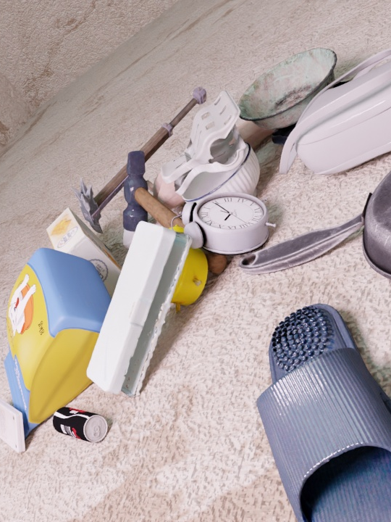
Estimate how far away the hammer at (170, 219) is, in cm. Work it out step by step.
Edge pixels: (128, 153), (222, 272)
Actual size across the view ≈ 21.6 cm
Size in pixels = √((222 - 128)² + (272 - 153)²) = 152 px
Focal length ≈ 660 px
Distance = focal length · actual size / size in pixels = 660 · 21.6 / 152 = 93.8 cm
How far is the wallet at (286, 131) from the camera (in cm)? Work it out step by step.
Edge pixels: (274, 143), (338, 82)
Actual size across the view ≈ 12.6 cm
Size in pixels = √((338 - 274)² + (143 - 82)²) = 88 px
Distance = focal length · actual size / size in pixels = 660 · 12.6 / 88 = 94.5 cm
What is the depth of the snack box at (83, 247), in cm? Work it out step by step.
Edge pixels: (53, 221), (117, 280)
Actual size across the view ≈ 14.0 cm
Size in pixels = √((117 - 53)² + (280 - 221)²) = 87 px
Distance = focal length · actual size / size in pixels = 660 · 14.0 / 87 = 106.2 cm
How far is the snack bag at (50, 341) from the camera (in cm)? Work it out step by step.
Edge pixels: (70, 254), (27, 436)
Actual size across the view ≈ 24.7 cm
Size in pixels = √((70 - 27)² + (436 - 254)²) = 187 px
Distance = focal length · actual size / size in pixels = 660 · 24.7 / 187 = 87.2 cm
